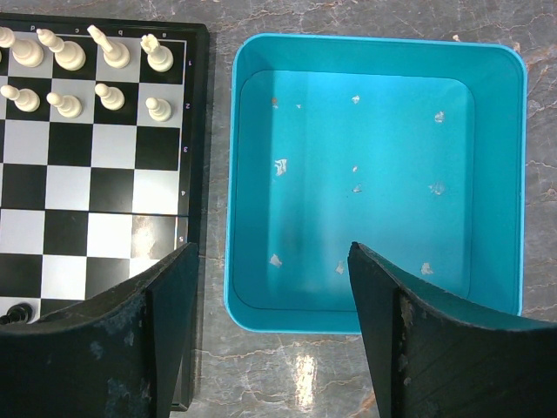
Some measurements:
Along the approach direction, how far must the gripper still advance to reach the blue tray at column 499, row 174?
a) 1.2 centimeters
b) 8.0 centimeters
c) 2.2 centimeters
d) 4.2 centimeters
b
